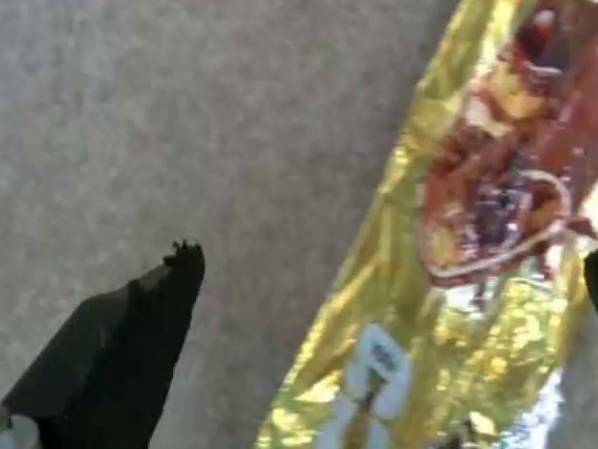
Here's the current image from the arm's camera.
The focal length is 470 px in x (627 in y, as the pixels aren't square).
measured distance the wrapper at 494,235 to the spot at pixel 551,222 - 0.017 m
the spot at pixel 4,205 rearward offset from the wrapper at 494,235 - 0.032 m
range to the spot at pixel 551,222 - 0.125 m
the spot at pixel 418,70 compared to the spot at pixel 449,281, nearer - The spot at pixel 449,281
point-to-point distance the spot at pixel 4,205–the spot at pixel 41,280 - 0.023 m
range to the spot at pixel 356,110 - 0.149 m
deeper of the spot at pixel 493,327 and the spot at pixel 41,280 - The spot at pixel 41,280
